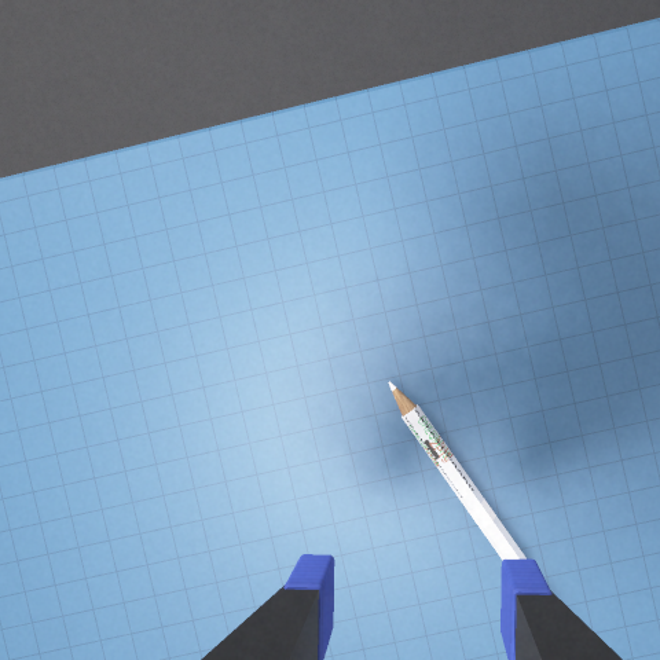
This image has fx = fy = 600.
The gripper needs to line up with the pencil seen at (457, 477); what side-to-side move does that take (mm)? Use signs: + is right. 13
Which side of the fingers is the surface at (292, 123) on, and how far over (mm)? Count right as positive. -45
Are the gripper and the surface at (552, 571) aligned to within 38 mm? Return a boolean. False
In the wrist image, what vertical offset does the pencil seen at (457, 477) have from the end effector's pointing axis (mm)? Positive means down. -9
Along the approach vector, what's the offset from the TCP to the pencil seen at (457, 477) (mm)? 69
